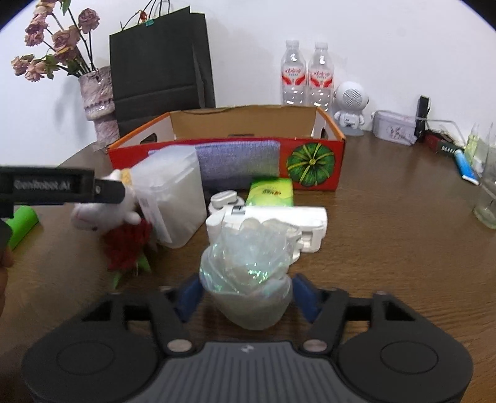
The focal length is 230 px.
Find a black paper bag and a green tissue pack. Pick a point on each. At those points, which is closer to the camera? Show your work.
Black paper bag: pixel (161, 62), depth ≈ 40.0 cm
Green tissue pack: pixel (273, 192), depth ≈ 24.8 cm
Compare the depths: 24.8 < 40.0
Closer to the camera: green tissue pack
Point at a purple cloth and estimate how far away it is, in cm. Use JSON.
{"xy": [239, 161], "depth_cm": 22.8}
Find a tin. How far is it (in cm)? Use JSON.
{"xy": [394, 127], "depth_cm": 43.5}
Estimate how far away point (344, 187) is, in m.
0.29
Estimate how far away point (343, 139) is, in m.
0.24
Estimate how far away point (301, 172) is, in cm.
27.1
